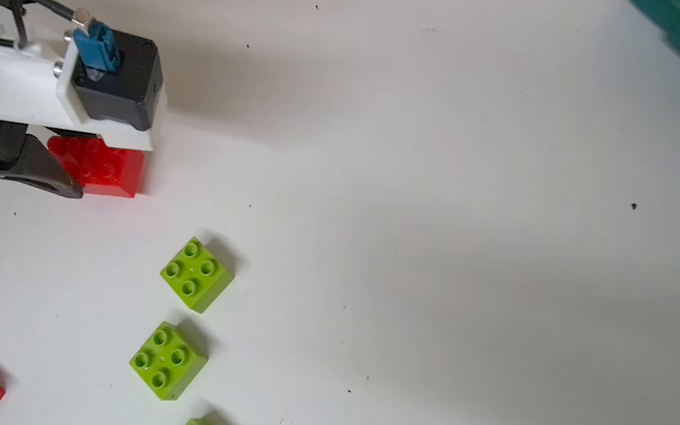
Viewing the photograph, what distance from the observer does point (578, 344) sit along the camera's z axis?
25.3 cm

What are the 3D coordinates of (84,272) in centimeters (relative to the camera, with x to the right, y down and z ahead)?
(-17.9, 3.9, 27.5)

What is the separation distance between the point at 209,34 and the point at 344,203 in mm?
175

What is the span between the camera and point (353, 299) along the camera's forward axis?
0.265 meters

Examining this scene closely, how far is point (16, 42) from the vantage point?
19.9 cm

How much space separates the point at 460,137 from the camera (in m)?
0.304

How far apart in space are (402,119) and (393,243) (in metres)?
0.084

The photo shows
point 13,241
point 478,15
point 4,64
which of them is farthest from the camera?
point 478,15

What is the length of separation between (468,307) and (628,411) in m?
0.090

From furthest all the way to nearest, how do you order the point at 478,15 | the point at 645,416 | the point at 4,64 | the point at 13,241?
the point at 478,15 → the point at 13,241 → the point at 645,416 → the point at 4,64

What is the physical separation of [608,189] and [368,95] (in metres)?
0.157

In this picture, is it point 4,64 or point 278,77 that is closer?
point 4,64

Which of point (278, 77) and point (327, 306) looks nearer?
point (327, 306)

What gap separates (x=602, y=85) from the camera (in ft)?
1.030

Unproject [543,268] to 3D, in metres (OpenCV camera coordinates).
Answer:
(0.115, 0.032, 0.270)

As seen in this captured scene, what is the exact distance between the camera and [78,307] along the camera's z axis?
266 millimetres

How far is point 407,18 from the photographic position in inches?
13.49

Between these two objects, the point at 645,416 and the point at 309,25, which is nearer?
the point at 645,416

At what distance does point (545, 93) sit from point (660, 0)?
0.075 meters

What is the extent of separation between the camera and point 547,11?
1.108 feet

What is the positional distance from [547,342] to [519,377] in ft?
0.079

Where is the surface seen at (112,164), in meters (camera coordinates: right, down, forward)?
(-0.155, -0.030, 0.277)

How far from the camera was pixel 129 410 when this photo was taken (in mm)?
240
